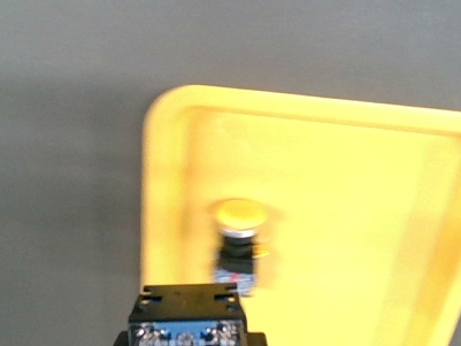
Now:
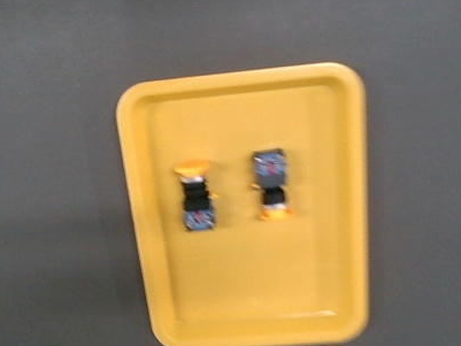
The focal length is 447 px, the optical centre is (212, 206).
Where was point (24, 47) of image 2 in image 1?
out of view
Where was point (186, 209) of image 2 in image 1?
[221, 265]
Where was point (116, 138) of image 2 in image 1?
[138, 147]
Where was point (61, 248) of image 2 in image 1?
[38, 270]
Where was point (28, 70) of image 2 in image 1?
[21, 22]
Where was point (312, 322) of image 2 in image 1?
out of view
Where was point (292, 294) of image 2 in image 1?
out of view
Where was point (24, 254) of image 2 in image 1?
out of view
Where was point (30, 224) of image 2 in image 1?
out of view
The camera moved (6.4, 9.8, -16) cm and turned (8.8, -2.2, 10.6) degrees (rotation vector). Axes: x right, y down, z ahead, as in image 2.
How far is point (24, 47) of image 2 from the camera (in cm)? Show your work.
In image 1: out of view, so can't triangulate
Estimated depth ~ 50.4 cm
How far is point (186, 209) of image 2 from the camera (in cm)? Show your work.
In image 1: (221, 265)
Lens distortion: small
Without the rotation = (221, 265) rotated by (-8.8, 2.2, -10.6) degrees = (256, 332)
Disparity in y = 332 - 209 = 123 px
Pixels from centre = 332 - 206 = 126 px
Depth = (focal length * move down - pixels from centre * move ahead) / disparity = (447 * 9.8 - 126 * (-16)) / 123 = (4380.6 - (-2016)) / 123 = 6396.6 / 123 = 52.0 cm
